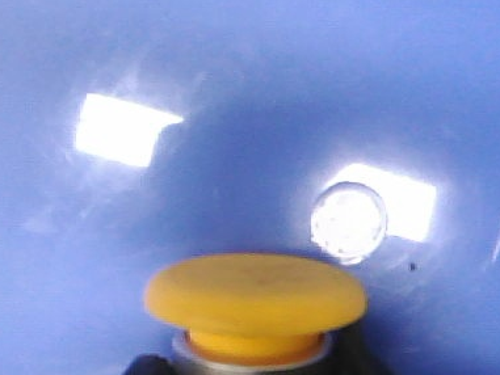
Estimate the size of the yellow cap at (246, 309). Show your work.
Physical size: about 3.8 cm
Endpoints: (147, 309), (364, 309)
Apparent size = 364 - 147 = 217 px
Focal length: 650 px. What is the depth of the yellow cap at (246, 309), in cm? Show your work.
Depth = focal length * physical size / apparent size = 650 * 3.8 / 217 = 11.4 cm
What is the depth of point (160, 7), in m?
0.126
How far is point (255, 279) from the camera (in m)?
0.113
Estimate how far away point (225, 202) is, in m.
0.130
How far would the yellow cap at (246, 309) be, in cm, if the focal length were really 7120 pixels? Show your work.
Depth = focal length * physical size / apparent size = 7120 * 3.8 / 217 = 124.7 cm
